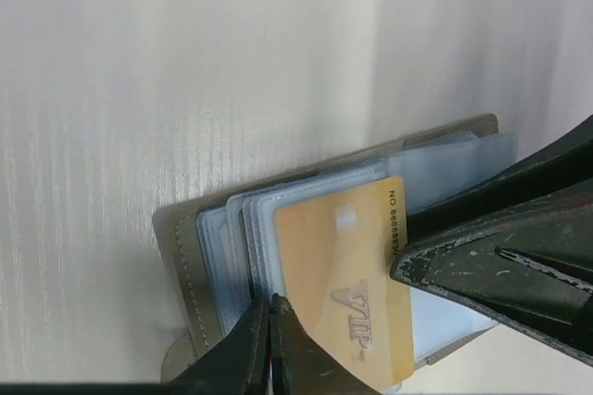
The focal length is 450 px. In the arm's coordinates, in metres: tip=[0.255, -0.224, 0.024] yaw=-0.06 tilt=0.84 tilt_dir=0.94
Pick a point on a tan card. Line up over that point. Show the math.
Tan card: at (342, 238)
Going straight down, the gripper lands at: (249, 297)
Error right in the image ≈ 0.029 m
Error up in the image ≈ 0.022 m
Image right, in the arm's axes = (cos(yaw), sin(yaw)) = (cos(-0.06), sin(-0.06)) = (0.998, -0.060)
Image up, in the arm's axes = (-sin(yaw), cos(yaw)) = (0.060, 0.998)
Move = error right × image right + error up × image up = 0.029 × (0.998, -0.060) + 0.022 × (0.060, 0.998) = (0.030, 0.020) m
Goal = tip + move = (0.255, -0.224) + (0.030, 0.020) = (0.285, -0.204) m
Distance to move = √(0.030² + 0.020²) = 0.036 m
Already lined up (within 0.02 m)? 0.036 ≥ 0.02, so no
